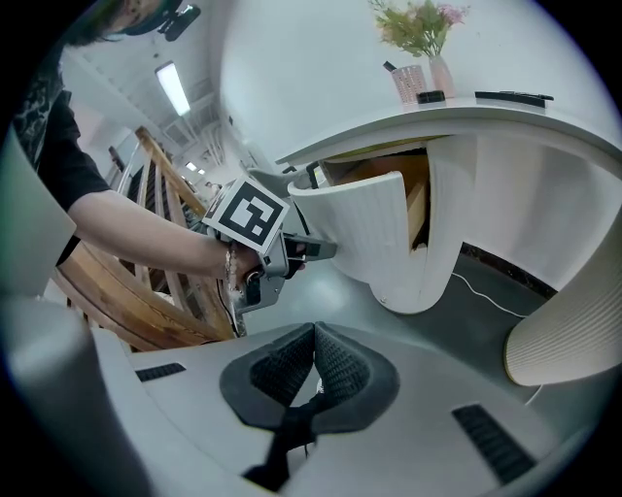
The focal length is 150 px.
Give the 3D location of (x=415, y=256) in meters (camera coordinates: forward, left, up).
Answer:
(0.318, -0.248, -0.021)

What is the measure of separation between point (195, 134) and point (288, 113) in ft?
12.372

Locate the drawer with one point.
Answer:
[365,228]

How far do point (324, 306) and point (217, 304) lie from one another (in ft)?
2.728

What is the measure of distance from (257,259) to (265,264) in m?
0.033

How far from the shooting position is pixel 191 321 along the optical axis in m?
0.509

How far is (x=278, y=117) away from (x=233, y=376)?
1.748 metres

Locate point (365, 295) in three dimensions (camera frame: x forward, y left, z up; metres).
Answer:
(0.766, -0.288, -0.259)

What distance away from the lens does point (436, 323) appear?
490mm

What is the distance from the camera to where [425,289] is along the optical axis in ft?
1.403

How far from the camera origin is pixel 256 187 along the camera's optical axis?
153 millimetres

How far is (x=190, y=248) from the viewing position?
157 mm

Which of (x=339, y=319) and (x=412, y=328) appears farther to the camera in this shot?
(x=339, y=319)

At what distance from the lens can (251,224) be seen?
15.3cm

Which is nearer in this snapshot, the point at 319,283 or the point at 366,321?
the point at 366,321

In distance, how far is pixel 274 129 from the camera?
1349mm

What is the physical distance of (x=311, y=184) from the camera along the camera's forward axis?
84.9cm

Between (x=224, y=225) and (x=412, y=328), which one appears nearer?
(x=224, y=225)
